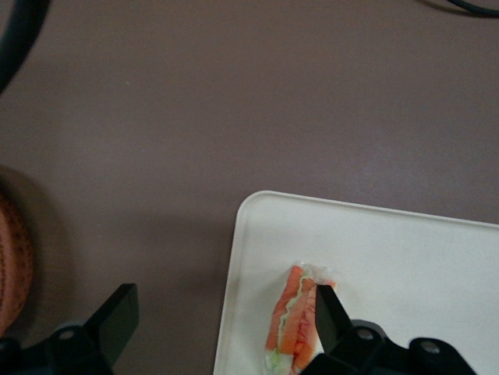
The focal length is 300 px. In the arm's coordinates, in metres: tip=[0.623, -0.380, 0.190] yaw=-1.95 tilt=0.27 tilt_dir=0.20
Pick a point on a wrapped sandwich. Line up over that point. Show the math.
Wrapped sandwich: at (291, 319)
Spot straight below the gripper: (264, 246)
Gap right in the image ≈ 0.031 m
Gap up in the image ≈ -0.058 m
Image right, in the arm's axes = (cos(yaw), sin(yaw)) = (cos(-1.95), sin(-1.95)) = (-0.370, -0.929)
Image up, in the arm's axes = (-sin(yaw), cos(yaw)) = (0.929, -0.370)
Move = gap right × image right + gap up × image up = 0.031 × (-0.370, -0.929) + (-0.058) × (0.929, -0.370) = (-0.065, -0.007) m
Target = tip + move = (0.623, -0.380) + (-0.065, -0.007) = (0.558, -0.387) m
Length of the move = √((-0.065)² + (-0.007)²) = 0.065 m
Lined up before the move (within 0.02 m)? 0.065 ≥ 0.02, so no
